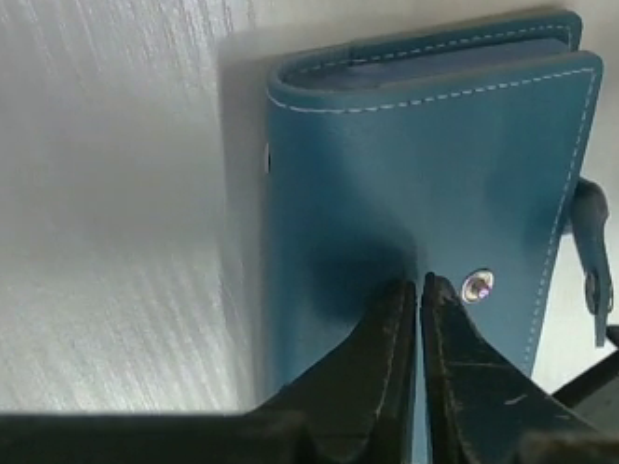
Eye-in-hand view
**Question:** The point at (334,343) or the point at (163,60): which one is nearer the camera?
**Answer:** The point at (163,60)

**Question:** Depth of the point at (295,386) from the viewer (millimeters)?
**Answer:** 92 millimeters

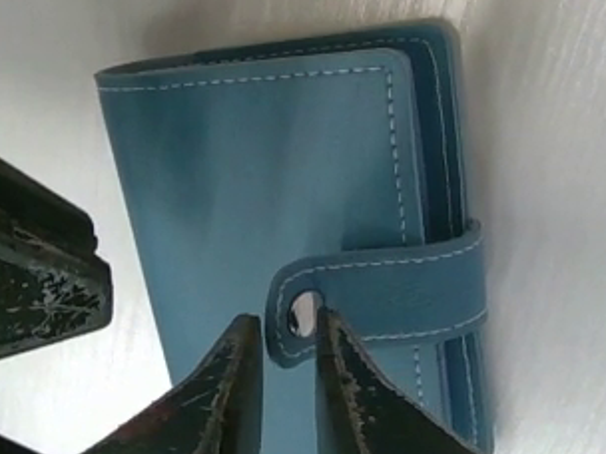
**Question:** Depth of the point at (286,142) from the viewer (millimeters)?
**Answer:** 161 millimeters

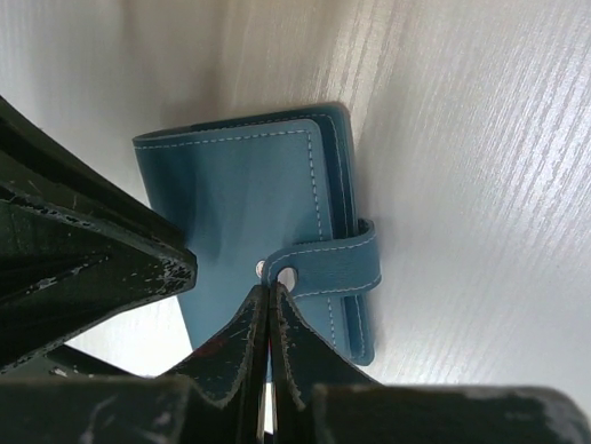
**Question:** Depth of the point at (532,302) from the viewer (millimeters)?
**Answer:** 159 millimeters

